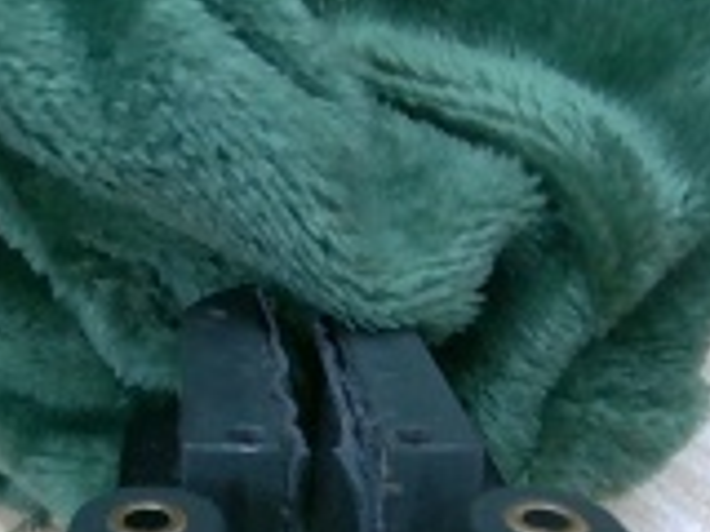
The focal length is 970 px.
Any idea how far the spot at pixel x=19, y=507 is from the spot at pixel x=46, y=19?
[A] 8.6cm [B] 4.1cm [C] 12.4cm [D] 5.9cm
[A]
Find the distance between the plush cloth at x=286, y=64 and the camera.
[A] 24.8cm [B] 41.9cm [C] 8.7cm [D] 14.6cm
[C]
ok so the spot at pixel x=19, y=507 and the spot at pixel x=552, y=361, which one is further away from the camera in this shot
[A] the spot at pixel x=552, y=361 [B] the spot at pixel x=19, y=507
[B]
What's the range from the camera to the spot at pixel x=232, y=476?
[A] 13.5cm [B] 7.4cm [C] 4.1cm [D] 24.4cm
[B]
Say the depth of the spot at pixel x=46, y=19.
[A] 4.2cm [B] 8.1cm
[B]
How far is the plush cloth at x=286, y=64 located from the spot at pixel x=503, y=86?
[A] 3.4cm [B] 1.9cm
[B]
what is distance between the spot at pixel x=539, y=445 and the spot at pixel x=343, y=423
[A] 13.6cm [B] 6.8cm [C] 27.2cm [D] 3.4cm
[D]
